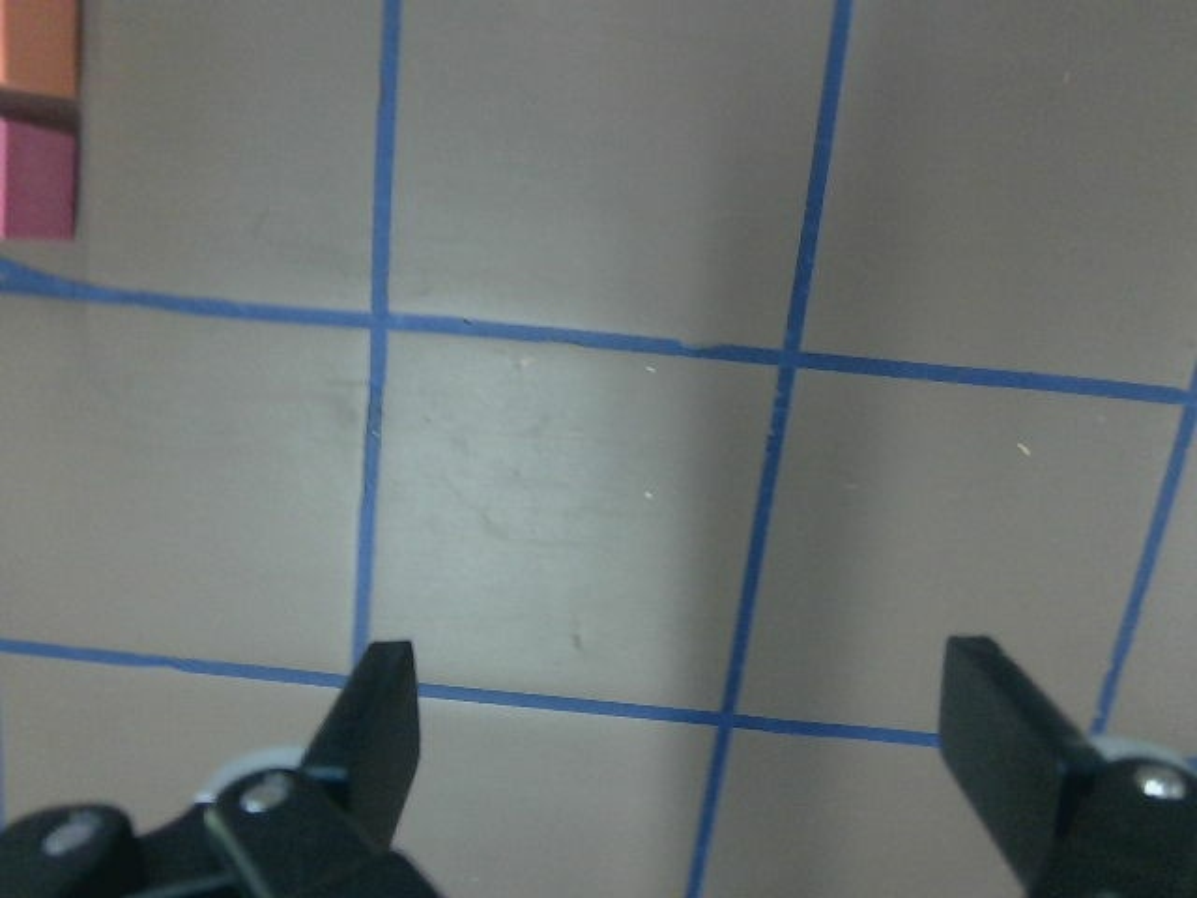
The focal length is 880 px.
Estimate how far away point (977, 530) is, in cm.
53.5
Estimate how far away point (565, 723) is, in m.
0.571
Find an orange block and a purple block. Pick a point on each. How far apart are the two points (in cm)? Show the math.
Orange block: at (51, 57), depth ≈ 45.9 cm
Purple block: at (34, 154), depth ≈ 45.6 cm
Offset across the image ≈ 5.3 cm
Depth offset = 45.9 − 45.6 = 0.3 cm
Total distance = √(offset across the image² + depth offset²) = √(5.3² + 0.3²) = 5.3 cm
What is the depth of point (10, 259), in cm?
50.2
